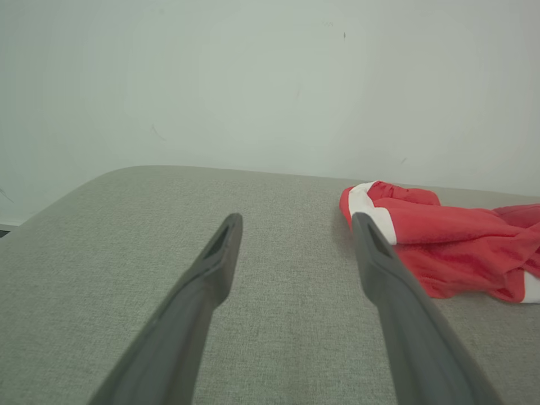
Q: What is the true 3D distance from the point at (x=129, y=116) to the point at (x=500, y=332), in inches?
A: About 29.3 inches
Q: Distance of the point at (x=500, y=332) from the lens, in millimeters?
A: About 206 millimeters
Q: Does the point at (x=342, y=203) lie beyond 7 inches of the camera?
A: Yes
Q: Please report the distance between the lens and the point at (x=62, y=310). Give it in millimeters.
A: About 232 millimeters
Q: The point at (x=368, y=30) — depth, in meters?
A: About 0.528 meters
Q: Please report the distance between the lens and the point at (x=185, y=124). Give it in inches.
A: About 25.3 inches
